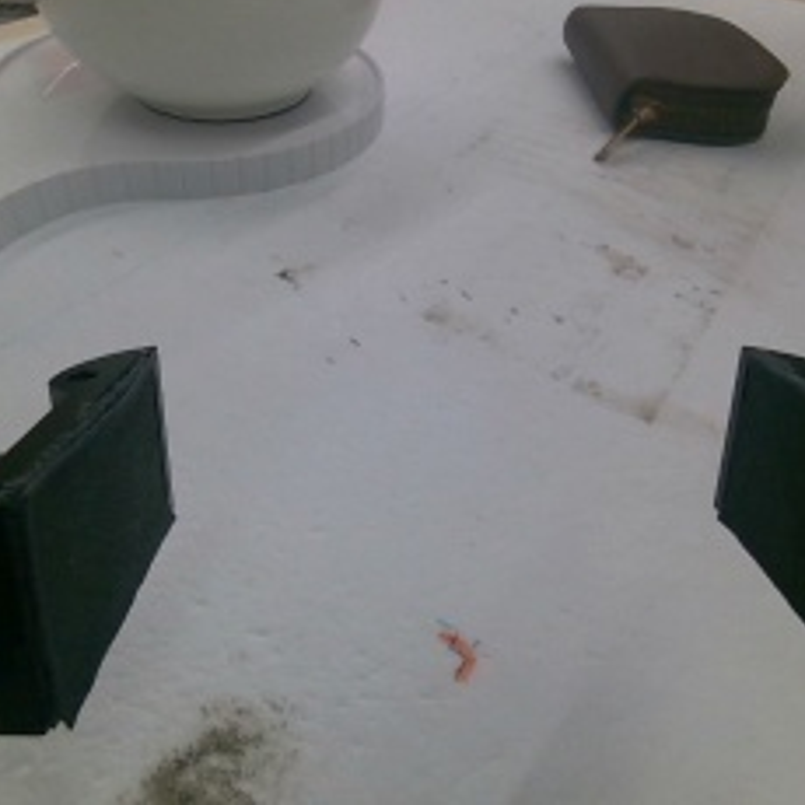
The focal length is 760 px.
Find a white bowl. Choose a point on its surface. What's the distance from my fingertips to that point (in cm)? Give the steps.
Where the fingertips would meet: pixel (442, 435), depth ≈ 11.4 cm
White bowl: pixel (215, 40), depth ≈ 25.7 cm
Forward = object depth - fingertip depth = 25.7 - 11.4 = 14.3 cm
Right of the fingertips ≈ -6.5 cm
Down from the fingertips ≈ -12.5 cm
Straight-line distance = √(forward² + right² + down²) = √(14.3² + (-6.5)² + (-12.5)²) = 20.1 cm
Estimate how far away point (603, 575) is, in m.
0.171
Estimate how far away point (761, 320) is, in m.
0.248
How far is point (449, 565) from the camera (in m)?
0.170
